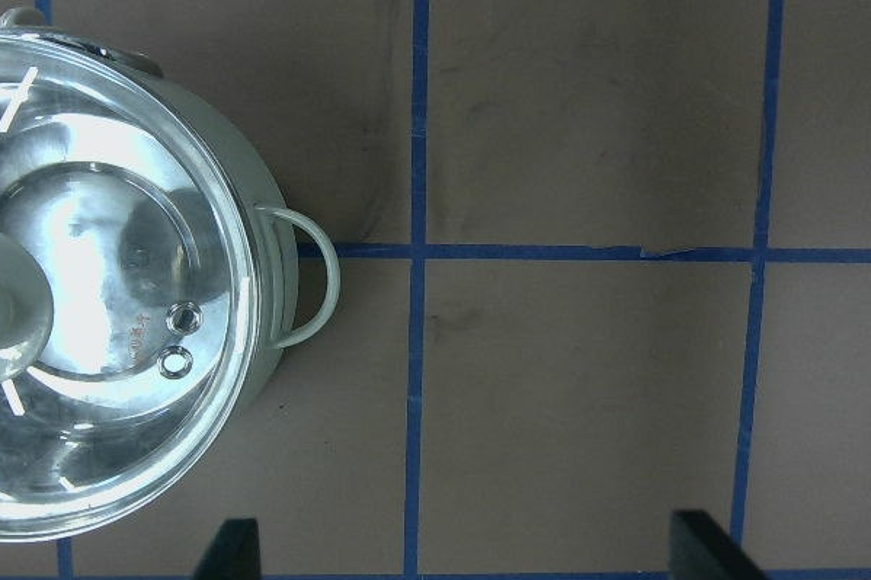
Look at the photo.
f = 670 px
Measured against the claw, the lid @ [64, 159] lies left.
The forward distance from the fingertips along the approach axis to the lid @ [64, 159] is 23.8 cm.
Aiming the end effector at the lid @ [64, 159] requires, in the camera image, a move up.
